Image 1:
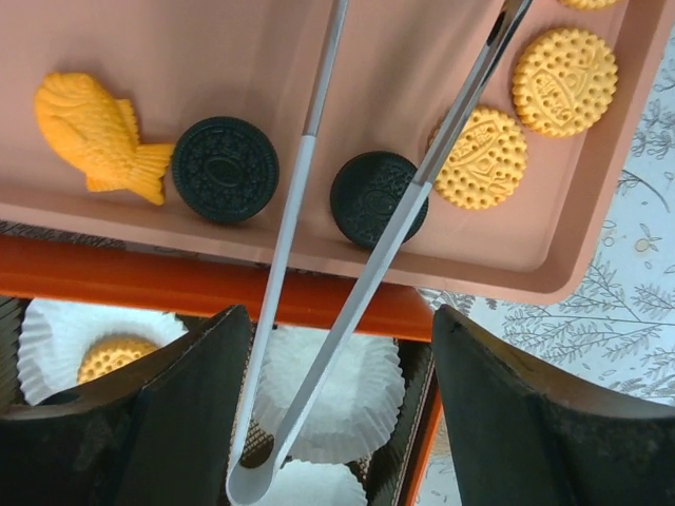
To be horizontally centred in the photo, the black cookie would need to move right.
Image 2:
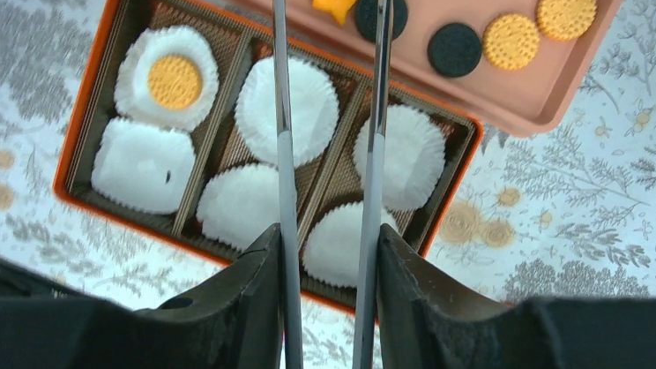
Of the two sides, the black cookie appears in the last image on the right.
